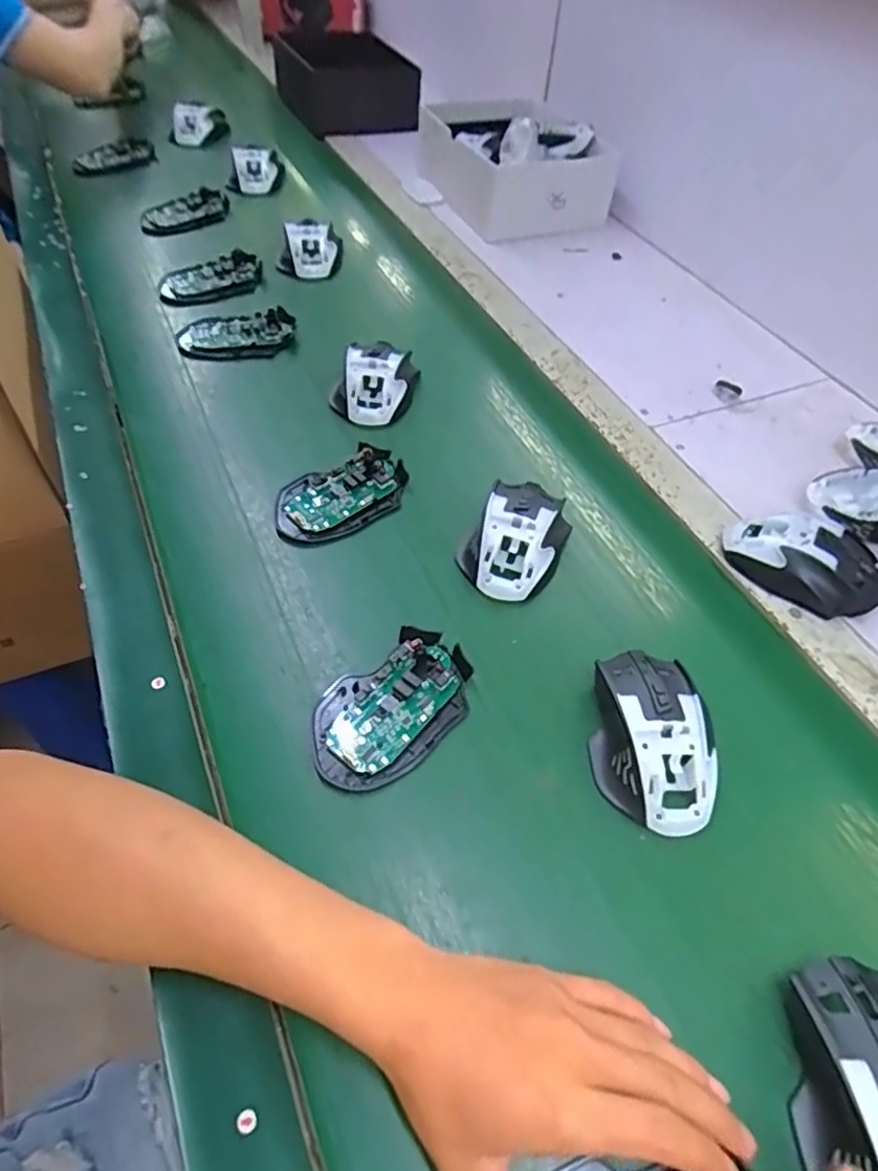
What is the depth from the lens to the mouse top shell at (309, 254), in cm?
77.3
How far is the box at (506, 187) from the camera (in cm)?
91.0
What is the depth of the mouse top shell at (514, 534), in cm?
50.3
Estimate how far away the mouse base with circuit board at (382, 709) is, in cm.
41.2
